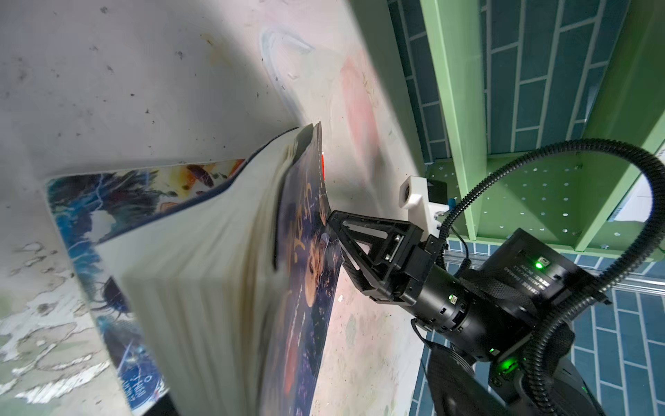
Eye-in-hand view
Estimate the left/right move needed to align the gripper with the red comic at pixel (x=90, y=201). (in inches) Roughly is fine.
left by 5 inches

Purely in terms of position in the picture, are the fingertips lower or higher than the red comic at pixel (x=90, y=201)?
lower

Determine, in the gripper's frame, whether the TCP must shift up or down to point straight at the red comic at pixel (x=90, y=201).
up

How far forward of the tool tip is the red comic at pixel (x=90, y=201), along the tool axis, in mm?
roughly 46 millimetres

